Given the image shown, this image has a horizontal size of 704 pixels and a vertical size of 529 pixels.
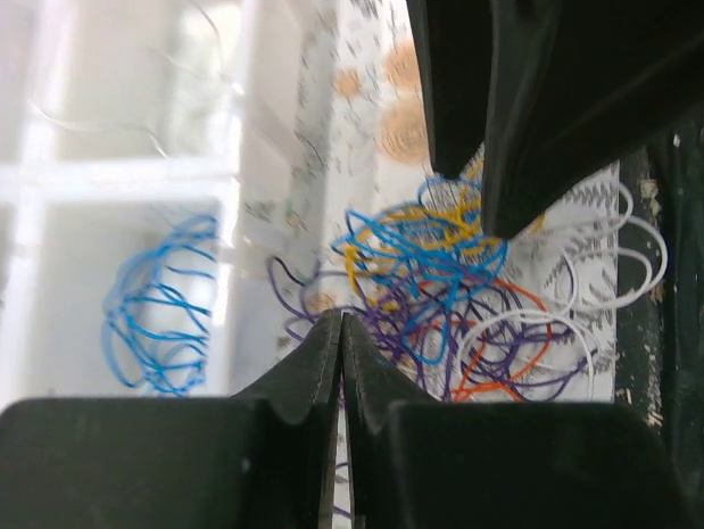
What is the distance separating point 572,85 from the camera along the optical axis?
10.5 centimetres

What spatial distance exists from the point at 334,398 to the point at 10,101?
372mm

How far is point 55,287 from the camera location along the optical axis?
22.6cm

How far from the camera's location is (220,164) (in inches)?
7.80

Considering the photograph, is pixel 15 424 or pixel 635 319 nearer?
pixel 15 424

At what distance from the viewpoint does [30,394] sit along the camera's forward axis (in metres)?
0.21

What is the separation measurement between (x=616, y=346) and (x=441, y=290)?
0.09m

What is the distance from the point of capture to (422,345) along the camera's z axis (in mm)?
242

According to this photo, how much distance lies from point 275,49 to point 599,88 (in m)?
0.17

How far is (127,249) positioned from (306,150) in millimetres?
125

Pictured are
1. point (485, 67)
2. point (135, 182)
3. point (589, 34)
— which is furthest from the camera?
point (135, 182)

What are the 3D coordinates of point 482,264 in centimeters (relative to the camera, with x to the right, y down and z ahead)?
(6.8, 0.0, 23.4)

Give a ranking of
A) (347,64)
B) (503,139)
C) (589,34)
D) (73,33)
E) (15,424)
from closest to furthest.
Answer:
1. (15,424)
2. (589,34)
3. (503,139)
4. (73,33)
5. (347,64)

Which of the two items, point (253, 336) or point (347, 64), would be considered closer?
point (253, 336)

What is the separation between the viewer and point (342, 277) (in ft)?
0.85

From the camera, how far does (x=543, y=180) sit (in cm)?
13.1

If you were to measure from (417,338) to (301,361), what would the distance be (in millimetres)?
154

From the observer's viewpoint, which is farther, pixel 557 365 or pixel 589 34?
pixel 557 365

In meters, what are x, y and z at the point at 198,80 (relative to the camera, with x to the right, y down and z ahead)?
(-0.105, -0.125, 0.302)

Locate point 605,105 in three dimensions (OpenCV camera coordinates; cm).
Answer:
(6.5, -4.1, 11.4)

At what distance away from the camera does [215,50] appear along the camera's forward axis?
302 millimetres

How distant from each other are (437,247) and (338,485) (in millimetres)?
163

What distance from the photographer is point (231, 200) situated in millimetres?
194
